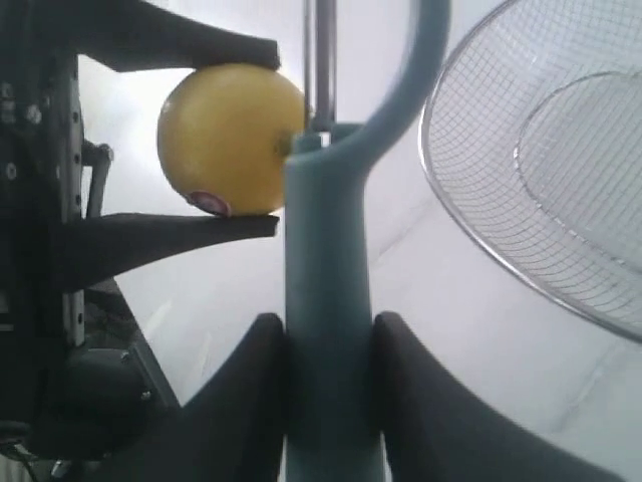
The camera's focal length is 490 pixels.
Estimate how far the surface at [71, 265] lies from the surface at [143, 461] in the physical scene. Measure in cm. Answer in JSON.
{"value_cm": 12.8}
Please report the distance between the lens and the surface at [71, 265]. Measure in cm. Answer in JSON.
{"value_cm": 17.3}
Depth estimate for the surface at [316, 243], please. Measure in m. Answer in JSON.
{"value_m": 0.103}
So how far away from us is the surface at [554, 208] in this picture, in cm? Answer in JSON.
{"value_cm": 33.4}
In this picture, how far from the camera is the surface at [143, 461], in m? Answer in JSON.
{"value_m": 0.063}
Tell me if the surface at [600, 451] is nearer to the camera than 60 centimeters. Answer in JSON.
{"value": true}
